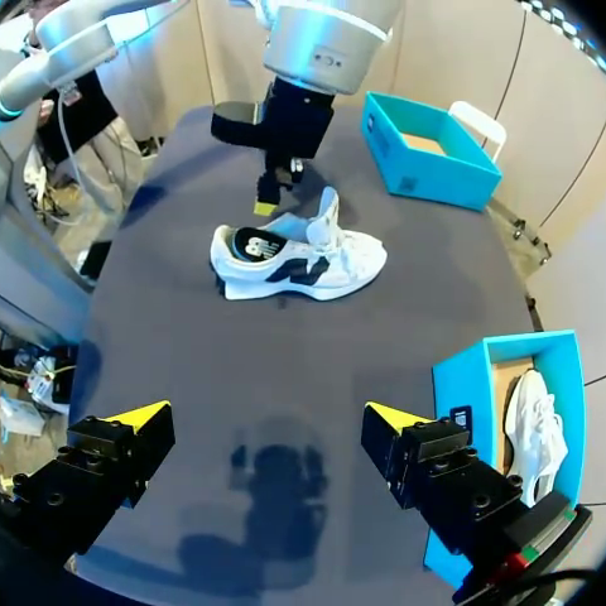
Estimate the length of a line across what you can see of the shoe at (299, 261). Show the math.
True size ≈ 14.4 cm
Edge pixels: (282, 214), (313, 299)
Size in the image = √((313 - 282)² + (299 - 214)²) = 90 px
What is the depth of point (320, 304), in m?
0.436
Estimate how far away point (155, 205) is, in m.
0.565
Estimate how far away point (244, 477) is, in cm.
32.9
